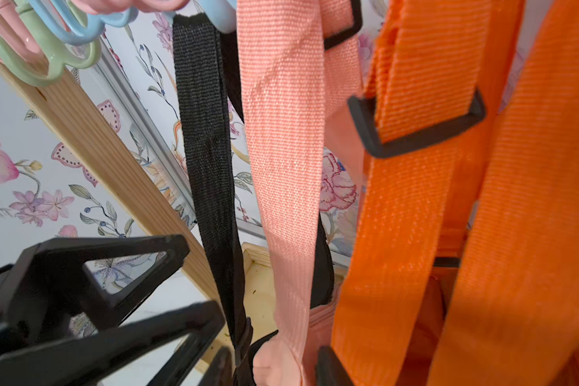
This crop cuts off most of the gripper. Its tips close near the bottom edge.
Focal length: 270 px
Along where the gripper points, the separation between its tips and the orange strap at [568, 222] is 0.7 centimeters.
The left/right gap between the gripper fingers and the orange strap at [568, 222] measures 8.7 centimeters to the right.
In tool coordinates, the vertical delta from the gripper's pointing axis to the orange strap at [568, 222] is 5.0 centimeters up.
